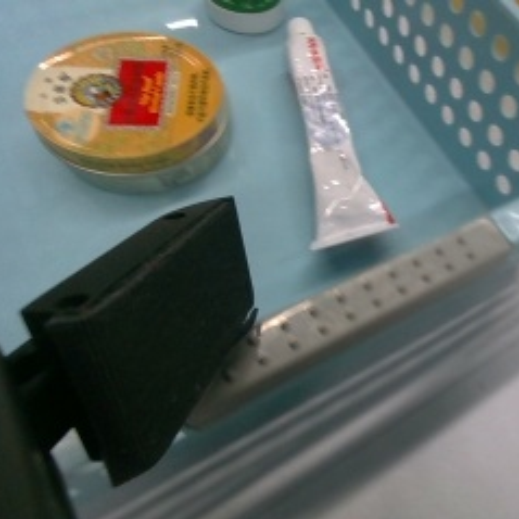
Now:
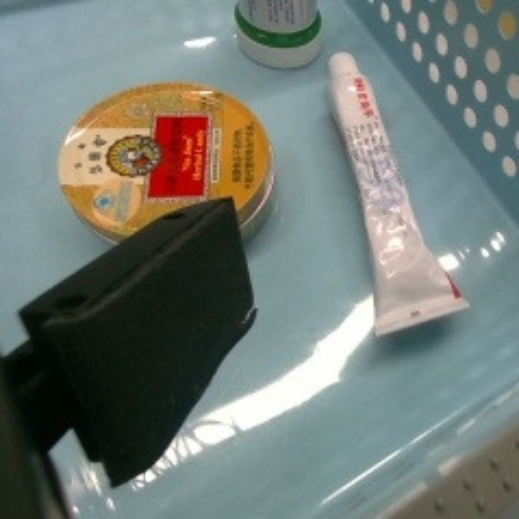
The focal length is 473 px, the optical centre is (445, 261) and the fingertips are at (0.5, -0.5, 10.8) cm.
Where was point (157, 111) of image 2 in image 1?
[121, 55]
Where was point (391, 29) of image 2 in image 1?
[348, 1]
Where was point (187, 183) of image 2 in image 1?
[144, 115]
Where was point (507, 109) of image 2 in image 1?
[441, 59]
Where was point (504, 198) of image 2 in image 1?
[446, 147]
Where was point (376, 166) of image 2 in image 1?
[322, 110]
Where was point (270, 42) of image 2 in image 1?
[235, 7]
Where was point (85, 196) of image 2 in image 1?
[48, 121]
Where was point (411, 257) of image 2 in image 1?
[350, 187]
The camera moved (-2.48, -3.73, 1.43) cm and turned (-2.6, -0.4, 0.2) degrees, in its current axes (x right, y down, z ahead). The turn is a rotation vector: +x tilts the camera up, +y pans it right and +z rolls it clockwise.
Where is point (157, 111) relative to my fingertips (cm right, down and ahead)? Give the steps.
Same point in image 1: (121, 55)
Lens distortion: small
With the camera's turn undone = (121, 55) rotated by (2.6, 0.4, -0.2) degrees = (118, 31)
Disparity in y = 31 - 111 = -80 px
Pixels from centre = 31 - 261 = -230 px
Depth = (focal length × move down - pixels from centre × move ahead) / disparity = (473 × (-3.73) - (-230) × 1.43) / (-80) = (-1764.29 - (-328.9)) / (-80) = -1435.39 / (-80) = 17.9 cm
Right of the camera = (x - centre x) × depth / focal length = (157 - 445) × 17.9 / 473 = -10.9 cm
Down from the camera = (y - centre y) × depth / focal length = (111 - 261) × 17.9 / 473 = -5.7 cm
From the fingertips = (right, down, depth) - fingertips = (-10.9, -5.7, 17.9) - (0.5, -0.5, 10.8) = (-11.4, -5.2, 7.1) cm
Would the fingertips close on that exact spot? no
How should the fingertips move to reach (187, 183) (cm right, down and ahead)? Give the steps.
Same point in image 1: (144, 115)
Lens distortion: small
With the camera's turn undone = (144, 115) rotated by (2.6, 0.4, -0.2) degrees = (144, 93)
Disparity in y = 93 - 183 = -90 px
Pixels from centre = 93 - 261 = -168 px
Depth = (focal length × move down - pixels from centre × move ahead) / disparity = (473 × (-3.73) - (-168) × 1.43) / (-90) = (-1764.29 - (-240.24)) / (-90) = -1524.05 / (-90) = 16.9 cm
Right of the camera = (x - centre x) × depth / focal length = (187 - 445) × 16.9 / 473 = -9.2 cm
Down from the camera = (y - centre y) × depth / focal length = (183 - 261) × 16.9 / 473 = -2.8 cm
From the fingertips = (right, down, depth) - fingertips = (-9.2, -2.8, 16.9) - (0.5, -0.5, 10.8) = (-9.7, -2.3, 6.1) cm
Would the fingertips close on that exact spot? no
